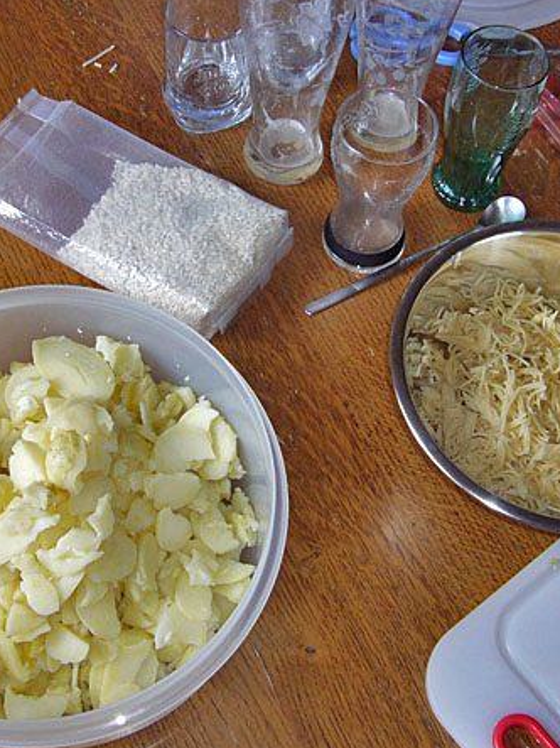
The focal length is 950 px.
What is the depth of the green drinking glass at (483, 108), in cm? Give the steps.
Endpoints: (513, 27), (457, 211)
True size: about 16.7 cm
Size in the image = sqrt((513 - 457)^2 + (211 - 27)^2) = 192 px
Distance from the camera = focal length * true size / size in the image = 950 * 16.7 / 192 = 82.6 cm
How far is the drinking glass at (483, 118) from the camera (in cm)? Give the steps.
Endpoints: (513, 27), (459, 211)
True size: about 16.6 cm
Size in the image = sqrt((513 - 459)^2 + (211 - 27)^2) = 192 px
Distance from the camera = focal length * true size / size in the image = 950 * 16.6 / 192 = 82.1 cm
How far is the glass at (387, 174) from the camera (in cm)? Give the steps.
Endpoints: (359, 94), (344, 268)
True size: about 14.5 cm
Size in the image = sqrt((359 - 344)^2 + (268 - 94)^2) = 175 px
Distance from the camera = focal length * true size / size in the image = 950 * 14.5 / 175 = 78.7 cm
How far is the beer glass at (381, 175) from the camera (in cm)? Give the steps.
Endpoints: (362, 96), (347, 269)
True size: about 14.4 cm
Size in the image = sqrt((362 - 347)^2 + (269 - 96)^2) = 174 px
Distance from the camera = focal length * true size / size in the image = 950 * 14.4 / 174 = 78.6 cm
